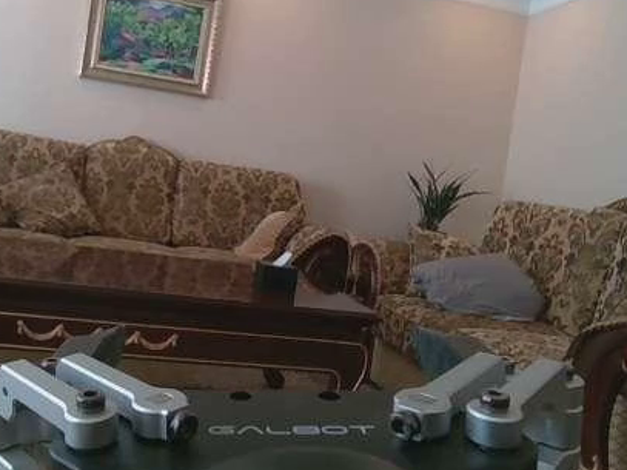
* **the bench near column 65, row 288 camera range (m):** 1.63
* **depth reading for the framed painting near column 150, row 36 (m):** 3.60
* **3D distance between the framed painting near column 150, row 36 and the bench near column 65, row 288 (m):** 2.43
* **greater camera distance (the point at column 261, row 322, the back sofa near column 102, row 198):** back sofa near column 102, row 198
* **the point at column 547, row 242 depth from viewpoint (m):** 2.78
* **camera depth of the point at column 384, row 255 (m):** 2.89
